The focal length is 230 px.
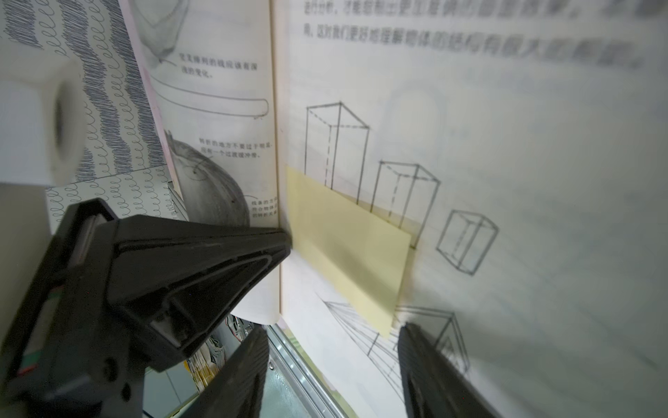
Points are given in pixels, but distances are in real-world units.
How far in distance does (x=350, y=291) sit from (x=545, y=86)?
0.097 metres

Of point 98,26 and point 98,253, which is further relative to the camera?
point 98,26

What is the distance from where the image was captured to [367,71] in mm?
73

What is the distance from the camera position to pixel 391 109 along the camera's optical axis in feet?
0.233

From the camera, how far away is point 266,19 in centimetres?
9.5

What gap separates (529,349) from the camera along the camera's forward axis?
0.208ft

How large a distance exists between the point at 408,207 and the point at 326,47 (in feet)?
0.191

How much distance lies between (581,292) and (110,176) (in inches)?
25.36

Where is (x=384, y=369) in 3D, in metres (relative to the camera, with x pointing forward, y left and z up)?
(0.113, -0.026, -0.074)

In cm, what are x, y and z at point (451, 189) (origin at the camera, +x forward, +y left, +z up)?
(6.5, -3.4, 0.4)

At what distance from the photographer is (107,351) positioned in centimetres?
8.3

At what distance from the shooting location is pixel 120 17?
15.41 inches

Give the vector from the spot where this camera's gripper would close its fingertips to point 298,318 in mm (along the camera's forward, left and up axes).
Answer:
(82, 25, -30)

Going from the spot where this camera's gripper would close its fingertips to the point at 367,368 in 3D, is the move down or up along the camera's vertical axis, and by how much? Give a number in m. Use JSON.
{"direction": "down", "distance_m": 0.031}

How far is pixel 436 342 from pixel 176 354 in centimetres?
12.6

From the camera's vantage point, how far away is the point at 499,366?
0.071m

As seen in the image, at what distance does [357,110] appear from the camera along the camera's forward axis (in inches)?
3.15

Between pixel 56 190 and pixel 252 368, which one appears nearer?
pixel 252 368

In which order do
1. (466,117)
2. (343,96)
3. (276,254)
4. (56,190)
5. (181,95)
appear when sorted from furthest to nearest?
(56,190)
(276,254)
(181,95)
(343,96)
(466,117)

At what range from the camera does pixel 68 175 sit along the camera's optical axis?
0.419 metres

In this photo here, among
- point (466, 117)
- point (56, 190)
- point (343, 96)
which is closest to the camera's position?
point (466, 117)

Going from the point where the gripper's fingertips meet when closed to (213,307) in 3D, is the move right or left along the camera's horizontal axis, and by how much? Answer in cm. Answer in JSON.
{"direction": "left", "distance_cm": 6.7}

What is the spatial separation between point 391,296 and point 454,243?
0.037 metres

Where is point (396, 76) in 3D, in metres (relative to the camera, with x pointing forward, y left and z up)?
(0.067, -0.019, 0.034)

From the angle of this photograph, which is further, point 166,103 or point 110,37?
point 110,37

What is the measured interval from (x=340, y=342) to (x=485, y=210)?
11.3 cm

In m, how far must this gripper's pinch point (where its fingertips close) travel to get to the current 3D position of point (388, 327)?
0.025
